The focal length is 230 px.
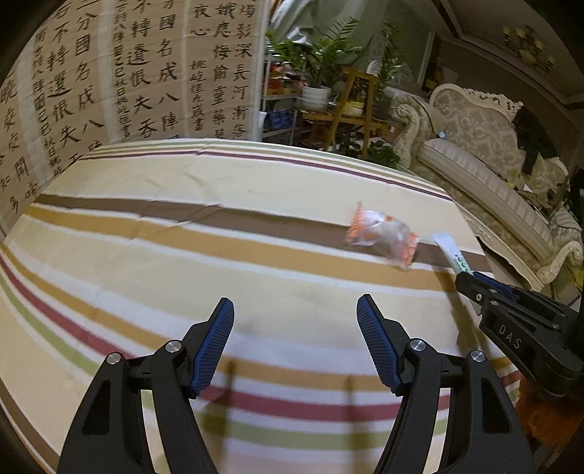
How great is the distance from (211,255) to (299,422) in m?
0.14

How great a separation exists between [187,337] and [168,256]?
112 mm

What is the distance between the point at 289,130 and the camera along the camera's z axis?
4.400 feet

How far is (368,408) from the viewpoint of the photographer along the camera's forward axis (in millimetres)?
108

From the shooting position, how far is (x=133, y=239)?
0.17 meters

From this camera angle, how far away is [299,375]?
121mm

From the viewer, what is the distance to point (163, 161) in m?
0.28

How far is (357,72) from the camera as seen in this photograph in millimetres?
830

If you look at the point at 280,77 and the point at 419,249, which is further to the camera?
the point at 280,77

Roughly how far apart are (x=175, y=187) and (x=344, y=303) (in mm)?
223

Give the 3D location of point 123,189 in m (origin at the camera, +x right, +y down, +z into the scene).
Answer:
(-0.224, -0.074, 0.223)

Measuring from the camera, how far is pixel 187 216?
0.661 feet

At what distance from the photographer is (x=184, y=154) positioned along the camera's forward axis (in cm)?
29.4

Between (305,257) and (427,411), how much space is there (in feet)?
0.50

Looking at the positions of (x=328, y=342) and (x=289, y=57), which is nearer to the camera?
(x=328, y=342)

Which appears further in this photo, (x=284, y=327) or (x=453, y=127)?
(x=453, y=127)

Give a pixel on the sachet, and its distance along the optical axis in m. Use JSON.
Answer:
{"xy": [450, 253], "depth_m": 0.172}

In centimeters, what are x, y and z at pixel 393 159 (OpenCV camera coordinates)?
(65.9, -57.7, 131.5)
